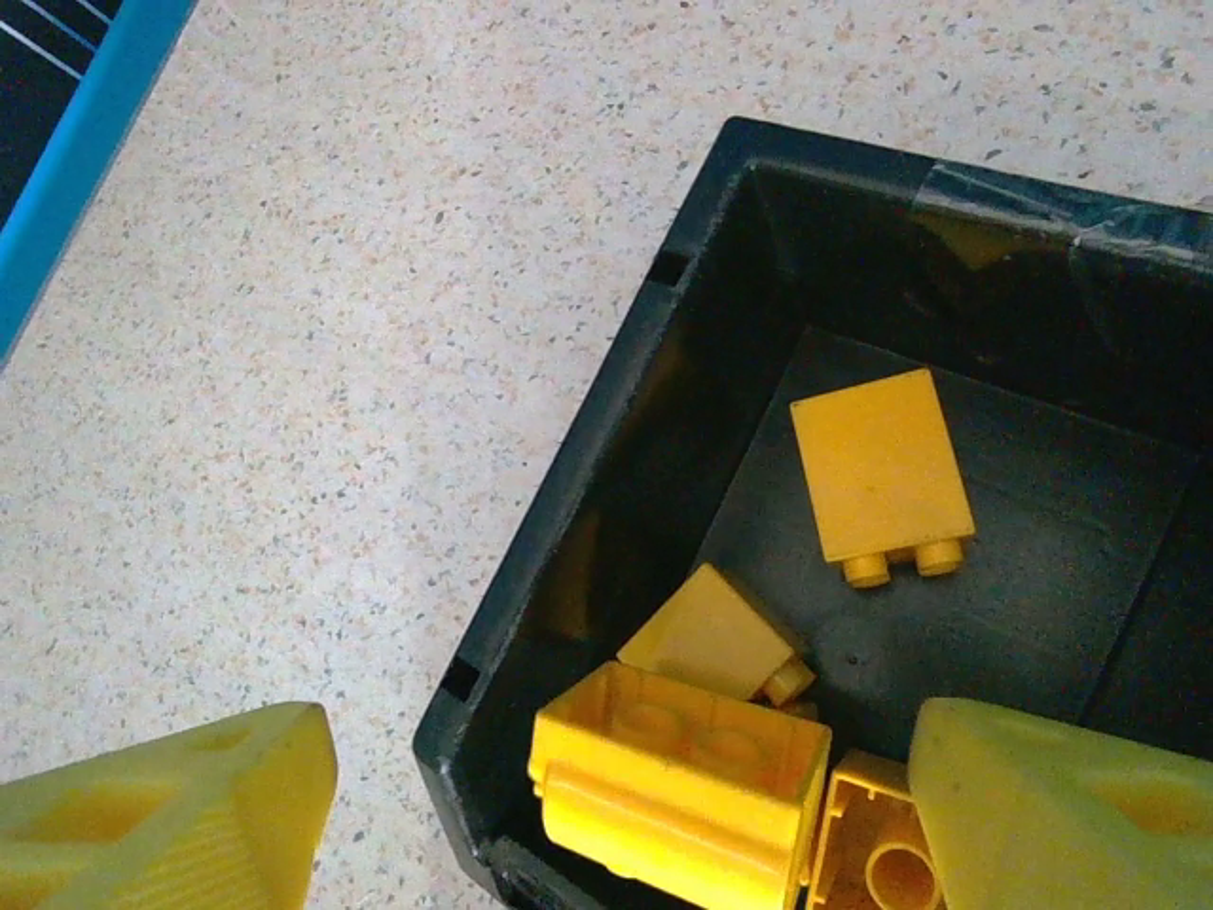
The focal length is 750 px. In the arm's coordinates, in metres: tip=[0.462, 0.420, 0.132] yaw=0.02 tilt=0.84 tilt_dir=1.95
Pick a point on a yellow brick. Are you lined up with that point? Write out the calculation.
Yellow brick: at (671, 789)
Spot straight below the gripper: (707, 726)
Error right in the image ≈ -0.004 m
Error up in the image ≈ -0.010 m
Image right, in the arm's axes = (cos(yaw), sin(yaw)) = (cos(0.02), sin(0.02)) = (1.000, 0.020)
Image up, in the arm's axes = (-sin(yaw), cos(yaw)) = (-0.020, 1.000)
Move = error right * image right + error up * image up = -0.004 * (1.000, 0.020) + (-0.010) * (-0.020, 1.000) = (-0.004, -0.010) m
Target = tip + move = (0.462, 0.420) + (-0.004, -0.010) = (0.458, 0.410) m
Distance to move = sqrt((-0.004)^2 + (-0.010)^2) = 0.011 m
Lined up (within 0.02 m)? 0.011 < 0.02, so yes
